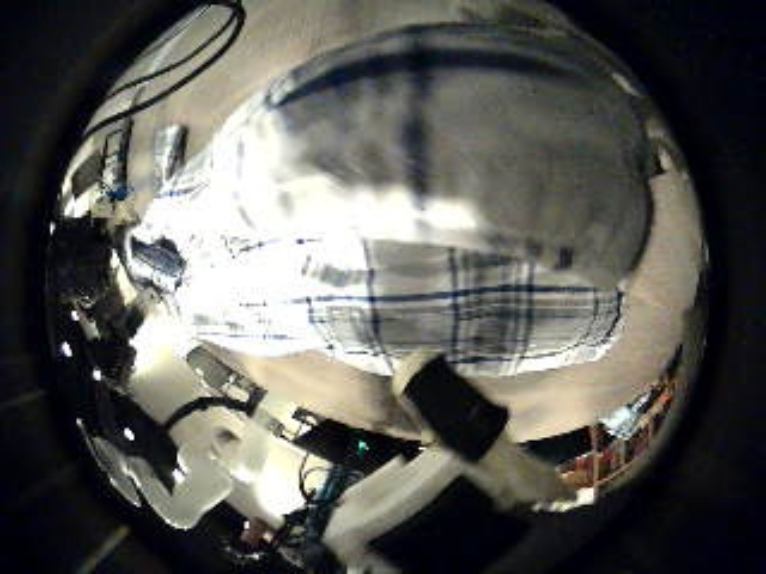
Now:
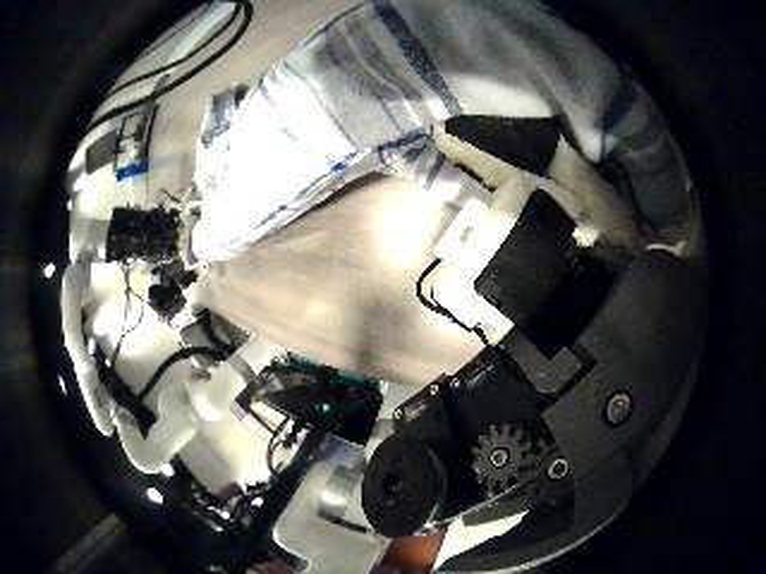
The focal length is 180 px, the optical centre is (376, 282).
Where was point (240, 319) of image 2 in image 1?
[261, 383]
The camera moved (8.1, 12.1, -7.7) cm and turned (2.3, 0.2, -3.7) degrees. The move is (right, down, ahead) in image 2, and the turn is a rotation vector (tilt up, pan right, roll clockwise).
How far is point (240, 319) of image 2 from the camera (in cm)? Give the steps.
Same point in image 1: (261, 383)
Lens distortion: too large to triangulate
Depth ~ 38.2 cm
